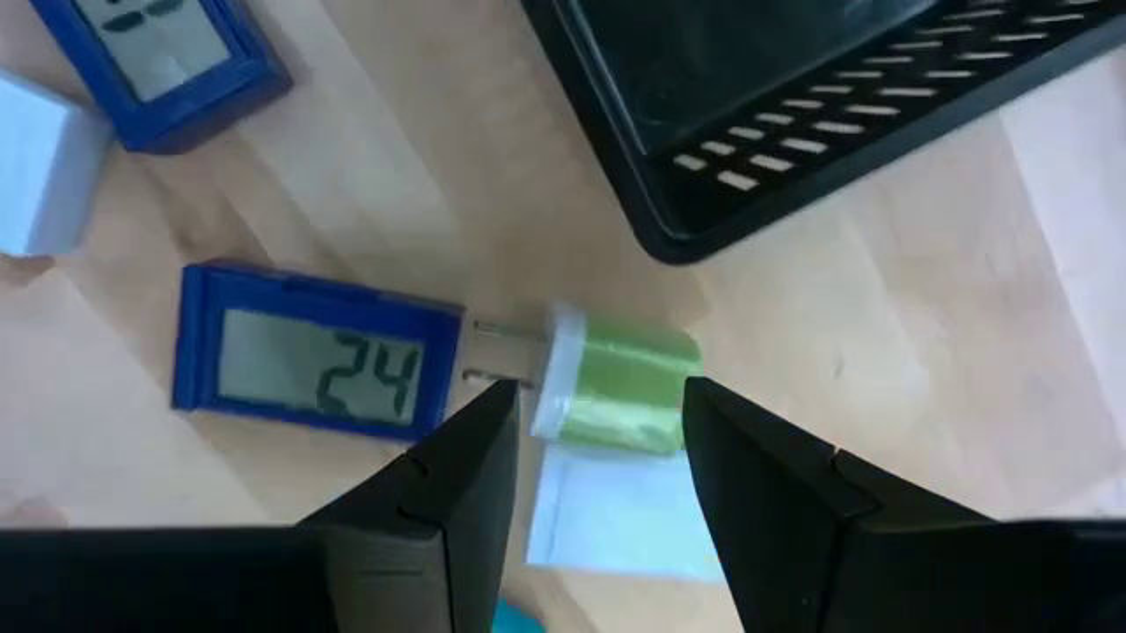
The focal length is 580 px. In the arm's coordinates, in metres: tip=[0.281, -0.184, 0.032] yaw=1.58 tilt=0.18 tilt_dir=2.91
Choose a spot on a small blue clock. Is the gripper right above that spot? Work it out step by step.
Small blue clock: at (307, 350)
Spot straight below the gripper: (603, 381)
Error right in the image ≈ -0.070 m
Error up in the image ≈ 0.005 m
Image right, in the arm's axes = (cos(yaw), sin(yaw)) = (cos(1.58), sin(1.58)) = (-0.009, 1.000)
Image up, in the arm's axes = (-sin(yaw), cos(yaw)) = (-1.000, -0.009)
Move = error right × image right + error up × image up = -0.070 × (-0.009, 1.000) + 0.005 × (-1.000, -0.009) = (-0.004, -0.070) m
New position = tip + move = (0.281, -0.184) + (-0.004, -0.070) = (0.277, -0.254) m
Length of the move = √((-0.004)² + (-0.070)²) = 0.070 m
Lined up (within 0.02 m)? 0.070 ≥ 0.02, so no
